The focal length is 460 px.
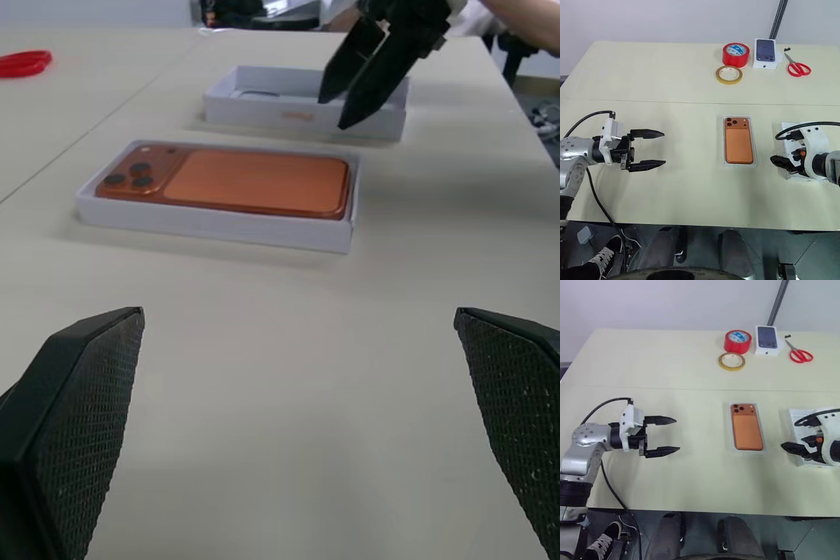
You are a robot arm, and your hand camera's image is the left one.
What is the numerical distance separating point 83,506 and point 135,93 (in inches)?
19.36

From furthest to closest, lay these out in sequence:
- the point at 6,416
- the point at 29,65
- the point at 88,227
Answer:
the point at 29,65, the point at 88,227, the point at 6,416

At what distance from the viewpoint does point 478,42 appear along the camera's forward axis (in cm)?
70.1

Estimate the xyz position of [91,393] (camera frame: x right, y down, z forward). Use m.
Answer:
(-0.030, 0.018, 0.071)

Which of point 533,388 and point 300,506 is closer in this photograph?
point 533,388

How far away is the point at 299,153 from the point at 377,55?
83 mm

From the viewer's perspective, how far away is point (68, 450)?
0.062 metres

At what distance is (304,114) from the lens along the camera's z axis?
39.5cm

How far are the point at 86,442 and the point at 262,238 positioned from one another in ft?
0.685

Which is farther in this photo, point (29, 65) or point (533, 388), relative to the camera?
point (29, 65)

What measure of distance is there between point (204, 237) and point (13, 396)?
0.729 feet

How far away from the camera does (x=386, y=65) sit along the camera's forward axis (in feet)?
1.029

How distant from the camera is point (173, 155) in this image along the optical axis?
31.7cm

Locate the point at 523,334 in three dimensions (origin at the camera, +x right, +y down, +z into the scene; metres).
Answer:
(0.042, 0.009, 0.081)

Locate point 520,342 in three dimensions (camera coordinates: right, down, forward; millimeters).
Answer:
(41, 11, 80)

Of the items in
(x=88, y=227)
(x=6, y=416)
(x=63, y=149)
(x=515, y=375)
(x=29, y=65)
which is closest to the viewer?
(x=6, y=416)

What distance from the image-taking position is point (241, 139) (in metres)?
0.387

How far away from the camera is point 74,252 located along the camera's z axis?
268 millimetres

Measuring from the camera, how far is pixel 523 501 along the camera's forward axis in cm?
7.8

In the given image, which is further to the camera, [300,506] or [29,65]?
[29,65]

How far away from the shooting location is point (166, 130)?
0.402m

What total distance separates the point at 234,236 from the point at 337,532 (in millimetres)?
173

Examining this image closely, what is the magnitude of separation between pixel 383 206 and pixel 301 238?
75 mm
